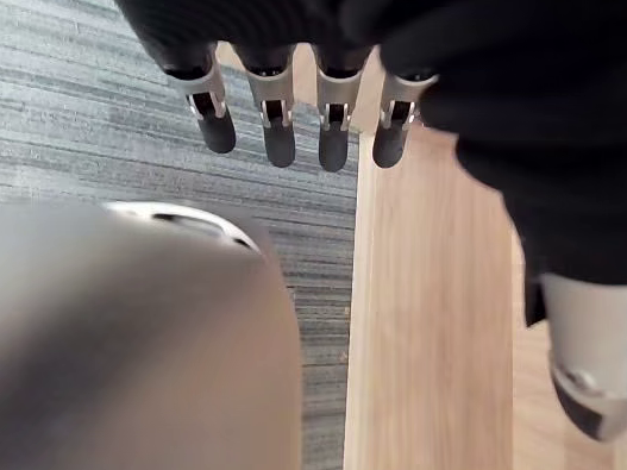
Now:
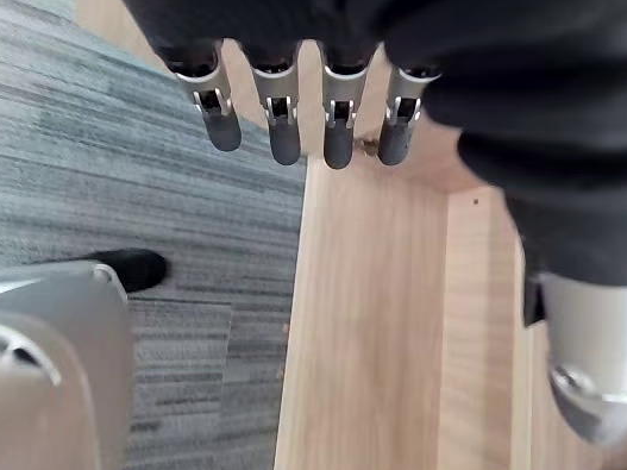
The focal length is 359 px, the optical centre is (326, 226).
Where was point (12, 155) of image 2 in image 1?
[88, 150]
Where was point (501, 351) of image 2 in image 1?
hidden
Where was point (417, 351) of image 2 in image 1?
[485, 335]
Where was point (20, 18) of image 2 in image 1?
[85, 18]
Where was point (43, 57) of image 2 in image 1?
[108, 55]
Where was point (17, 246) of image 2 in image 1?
hidden
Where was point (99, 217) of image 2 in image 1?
hidden
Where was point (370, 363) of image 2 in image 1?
[437, 347]
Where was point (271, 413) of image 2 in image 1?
[339, 396]
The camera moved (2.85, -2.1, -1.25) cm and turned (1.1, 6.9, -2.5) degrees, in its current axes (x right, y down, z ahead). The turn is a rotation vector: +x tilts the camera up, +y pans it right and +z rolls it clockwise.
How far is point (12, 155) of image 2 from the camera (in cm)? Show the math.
In image 1: (88, 150)
Lens distortion: small
With the camera's turn undone = (88, 150) rotated by (-1.1, -6.9, 2.5) degrees = (25, 138)
Parallax in y = 138 - 155 = -17 px
Pixels from centre = 138 - 226 = -88 px
Depth = (focal length · move down - pixels from centre · move ahead) / parallax = (359 · (-2.1) - (-88) · (-1.25)) / (-17) = (-753.9 - 110) / (-17) = -863.9 / (-17) = 50.8 cm
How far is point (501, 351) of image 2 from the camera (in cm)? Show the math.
In image 1: hidden, so can't triangulate
Estimated depth ≈ 69.2 cm
